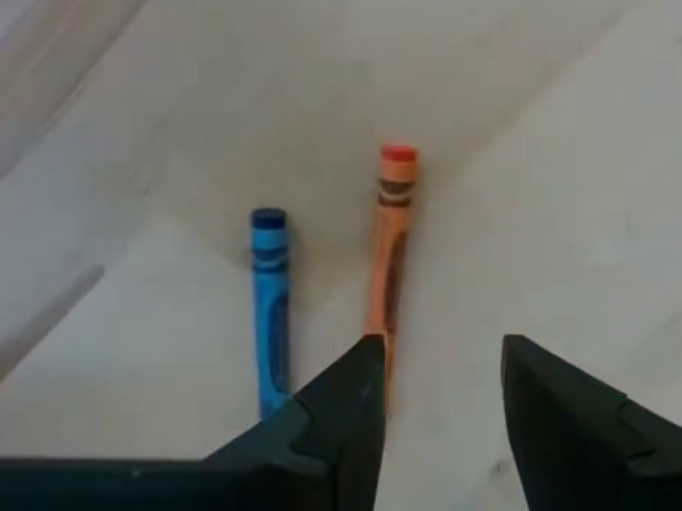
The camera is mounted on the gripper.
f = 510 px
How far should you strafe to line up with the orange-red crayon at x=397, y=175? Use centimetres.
Left: 1.2 centimetres.

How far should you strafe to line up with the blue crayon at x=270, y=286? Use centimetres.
Left: 4.3 centimetres.

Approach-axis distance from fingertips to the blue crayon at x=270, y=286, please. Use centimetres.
Roughly 2.0 centimetres.

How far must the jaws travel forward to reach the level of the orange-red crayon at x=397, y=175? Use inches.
Roughly 1.0 inches.

